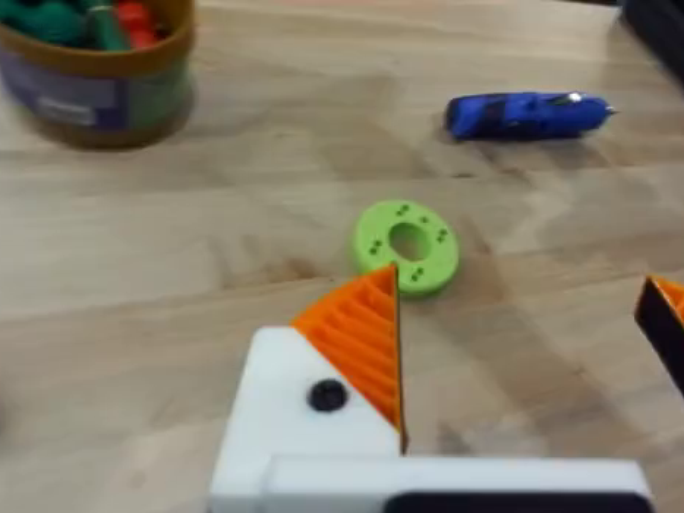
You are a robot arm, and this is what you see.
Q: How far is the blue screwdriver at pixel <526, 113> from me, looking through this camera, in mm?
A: 554 mm
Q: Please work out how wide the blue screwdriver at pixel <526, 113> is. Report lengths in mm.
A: 48 mm
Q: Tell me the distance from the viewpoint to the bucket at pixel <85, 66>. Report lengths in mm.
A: 334 mm
